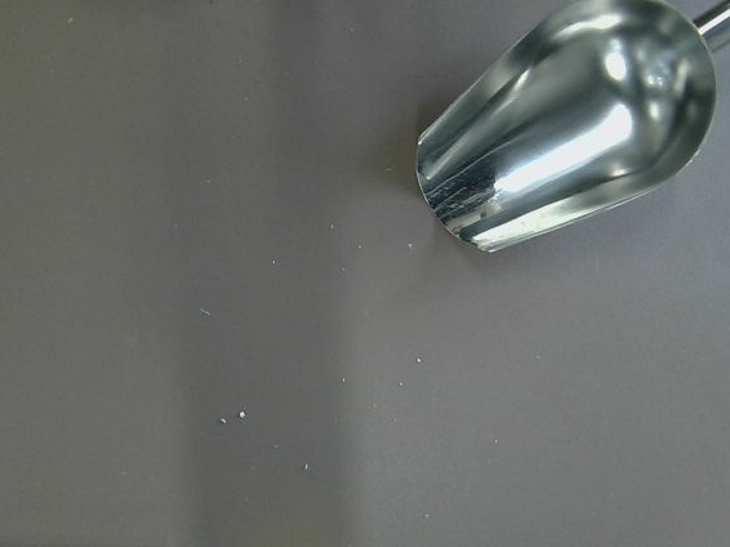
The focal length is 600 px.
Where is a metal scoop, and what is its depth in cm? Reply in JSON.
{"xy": [564, 121], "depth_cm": 28.9}
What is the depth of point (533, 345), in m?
0.32
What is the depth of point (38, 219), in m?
0.33
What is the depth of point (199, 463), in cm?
33.0
